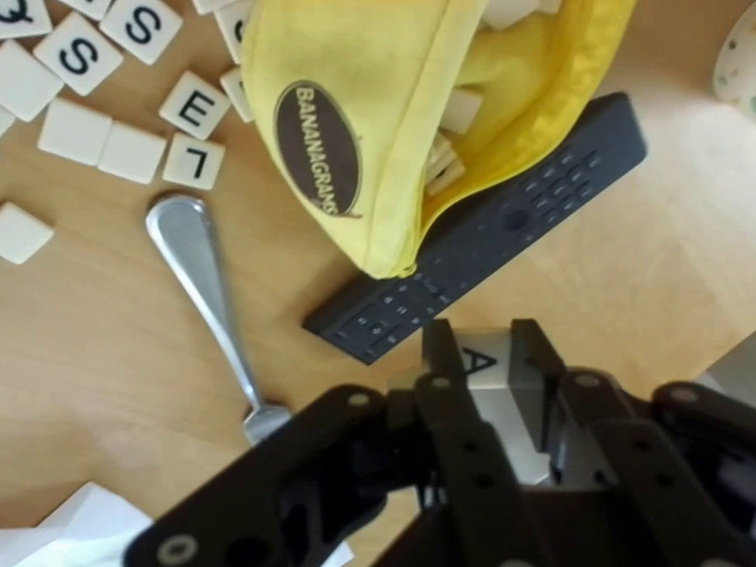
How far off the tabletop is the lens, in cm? 20.9
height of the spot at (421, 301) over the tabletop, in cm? 1.9
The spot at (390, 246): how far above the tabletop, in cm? 3.6
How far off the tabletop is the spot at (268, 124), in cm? 1.7
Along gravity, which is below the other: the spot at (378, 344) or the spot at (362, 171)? spot at (378, 344)
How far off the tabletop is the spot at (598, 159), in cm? 2.7
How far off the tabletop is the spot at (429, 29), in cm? 4.5
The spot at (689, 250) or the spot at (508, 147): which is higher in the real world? spot at (508, 147)
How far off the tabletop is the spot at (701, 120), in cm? 0.0
